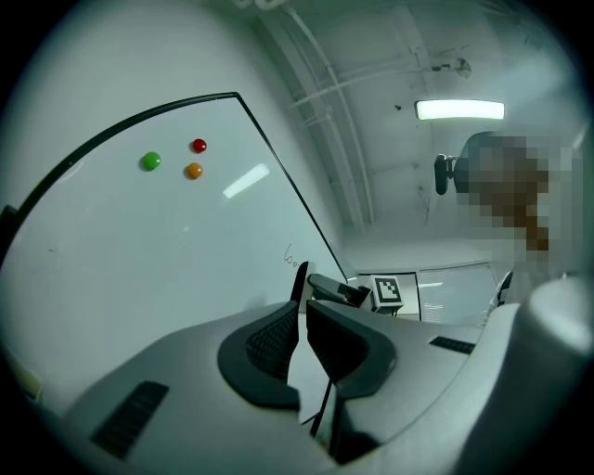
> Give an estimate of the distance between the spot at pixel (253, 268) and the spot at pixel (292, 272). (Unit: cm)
About 16.3 cm.
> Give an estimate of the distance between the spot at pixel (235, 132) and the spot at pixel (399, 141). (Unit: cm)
About 234.8 cm.
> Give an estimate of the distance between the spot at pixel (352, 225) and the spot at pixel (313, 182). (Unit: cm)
About 166.3 cm.
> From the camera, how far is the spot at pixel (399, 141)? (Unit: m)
About 1.548 m.
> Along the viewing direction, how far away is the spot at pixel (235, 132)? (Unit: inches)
About 12.0 in.
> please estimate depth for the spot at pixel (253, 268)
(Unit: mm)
About 320 mm.
